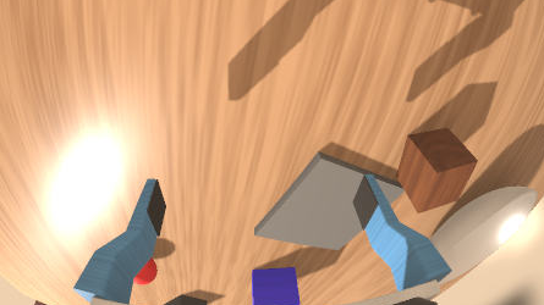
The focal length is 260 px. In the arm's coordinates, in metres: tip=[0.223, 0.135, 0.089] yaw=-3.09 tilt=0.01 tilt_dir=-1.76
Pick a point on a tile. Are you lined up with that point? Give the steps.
Tile: pixel (322, 205)
Where the gripper would land: (258, 145)
Error right in the image: about 0.046 m
Error up in the image: about -0.048 m
Image right, in the arm's axes = (cos(yaw), sin(yaw)) = (cos(-3.09), sin(-3.09)) = (-0.999, -0.052)
Image up, in the arm's axes = (-sin(yaw), cos(yaw)) = (0.052, -0.999)
Move = error right * image right + error up * image up = 0.046 * (-0.999, -0.052) + (-0.048) * (0.052, -0.999) = (-0.048, 0.046) m
New position = tip + move = (0.223, 0.135) + (-0.048, 0.046) = (0.175, 0.181) m
Distance to move = sqrt((-0.048)^2 + 0.046^2) = 0.066 m
Lined up (within 0.02 m)? 0.066 >= 0.02, so no
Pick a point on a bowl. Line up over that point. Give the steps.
Bowl: pixel (485, 232)
Where the gripper would land: (258, 145)
Error right in the image: about 0.319 m
Error up in the image: about -0.153 m
Image right, in the arm's axes = (cos(yaw), sin(yaw)) = (cos(-3.09), sin(-3.09)) = (-0.999, -0.052)
Image up, in the arm's axes = (-sin(yaw), cos(yaw)) = (0.052, -0.999)
Move = error right * image right + error up * image up = 0.319 * (-0.999, -0.052) + (-0.153) * (0.052, -0.999) = (-0.327, 0.136) m
New position = tip + move = (0.223, 0.135) + (-0.327, 0.136) = (-0.104, 0.271) m
Distance to move = sqrt((-0.327)^2 + 0.136^2) = 0.354 m
Lined up to begin with (within 0.02 m)? 0.354 >= 0.02, so no
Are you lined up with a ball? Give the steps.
Ball: pixel (147, 273)
Where the gripper would land: (258, 145)
Error right in the image: about -0.094 m
Error up in the image: about -0.129 m
Image right, in the arm's axes = (cos(yaw), sin(yaw)) = (cos(-3.09), sin(-3.09)) = (-0.999, -0.052)
Image up, in the arm's axes = (-sin(yaw), cos(yaw)) = (0.052, -0.999)
Move = error right * image right + error up * image up = -0.094 * (-0.999, -0.052) + (-0.129) * (0.052, -0.999) = (0.087, 0.134) m
New position = tip + move = (0.223, 0.135) + (0.087, 0.134) = (0.310, 0.269) m
Distance to move = sqrt(0.087^2 + 0.134^2) = 0.160 m
Lined up (within 0.02 m)? 0.160 >= 0.02, so no
